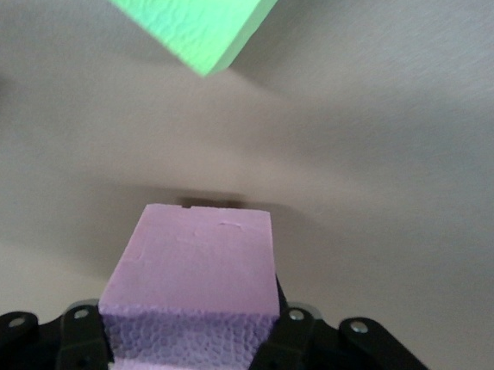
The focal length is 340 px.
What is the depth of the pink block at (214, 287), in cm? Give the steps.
Real size: about 5.8 cm
Edge pixels: (107, 286), (276, 288)
Apparent size = sqrt((276 - 107)^2 + (288 - 286)^2) = 169 px
Distance from the camera = focal length * real size / apparent size = 340 * 5.8 / 169 = 11.7 cm
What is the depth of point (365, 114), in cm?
16.1
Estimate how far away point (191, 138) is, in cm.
17.4
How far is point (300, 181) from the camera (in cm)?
17.6
